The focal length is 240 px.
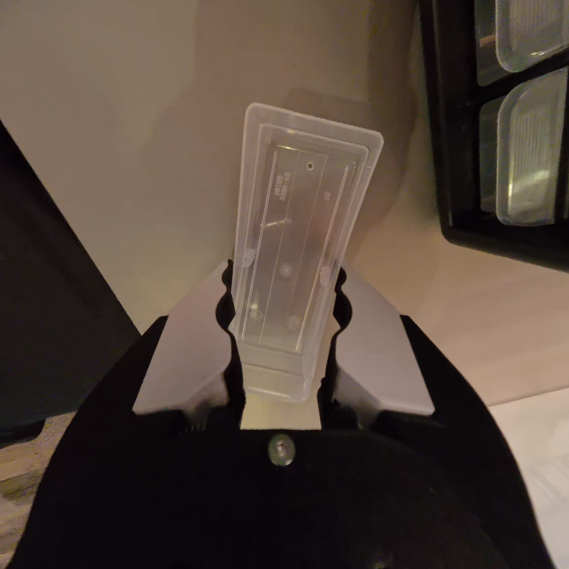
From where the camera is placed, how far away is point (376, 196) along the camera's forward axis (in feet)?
0.493

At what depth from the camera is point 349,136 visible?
0.130m

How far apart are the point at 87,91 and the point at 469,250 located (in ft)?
0.807

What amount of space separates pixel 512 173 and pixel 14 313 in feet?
1.001

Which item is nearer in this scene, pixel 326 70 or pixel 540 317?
pixel 326 70

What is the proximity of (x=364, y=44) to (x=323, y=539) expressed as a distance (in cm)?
18.9

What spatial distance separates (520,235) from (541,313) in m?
0.136

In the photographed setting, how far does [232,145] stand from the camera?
0.444ft

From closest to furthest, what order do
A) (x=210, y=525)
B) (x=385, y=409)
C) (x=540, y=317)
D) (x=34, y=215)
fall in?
1. (x=210, y=525)
2. (x=385, y=409)
3. (x=34, y=215)
4. (x=540, y=317)

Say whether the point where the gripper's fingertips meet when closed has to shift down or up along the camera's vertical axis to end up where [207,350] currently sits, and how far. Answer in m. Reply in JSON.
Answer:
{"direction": "down", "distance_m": 0.036}

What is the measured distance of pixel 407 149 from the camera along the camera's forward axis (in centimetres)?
14.2

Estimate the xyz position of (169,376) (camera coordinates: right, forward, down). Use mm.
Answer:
(-33, 68, 26)

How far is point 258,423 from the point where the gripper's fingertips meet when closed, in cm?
15.0

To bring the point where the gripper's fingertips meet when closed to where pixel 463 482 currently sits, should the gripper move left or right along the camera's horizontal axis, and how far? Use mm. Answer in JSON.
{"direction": "right", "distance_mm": 35}

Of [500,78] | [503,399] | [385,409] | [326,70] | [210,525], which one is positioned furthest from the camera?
[503,399]

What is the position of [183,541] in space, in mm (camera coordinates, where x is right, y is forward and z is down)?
(-16, 38, 41)

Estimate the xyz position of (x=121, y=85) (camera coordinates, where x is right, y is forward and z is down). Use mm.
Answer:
(-84, 122, -102)

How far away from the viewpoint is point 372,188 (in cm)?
14.8

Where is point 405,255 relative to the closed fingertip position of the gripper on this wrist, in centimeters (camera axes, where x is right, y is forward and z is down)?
(8.3, 1.3, -0.6)

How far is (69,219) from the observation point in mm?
142

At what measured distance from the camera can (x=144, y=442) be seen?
54mm

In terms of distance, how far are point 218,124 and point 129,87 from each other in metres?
0.046

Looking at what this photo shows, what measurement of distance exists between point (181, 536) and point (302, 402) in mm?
180

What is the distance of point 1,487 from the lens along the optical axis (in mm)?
1145

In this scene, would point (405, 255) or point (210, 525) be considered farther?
point (405, 255)

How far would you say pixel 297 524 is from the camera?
40 mm

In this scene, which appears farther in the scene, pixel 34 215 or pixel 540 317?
pixel 540 317
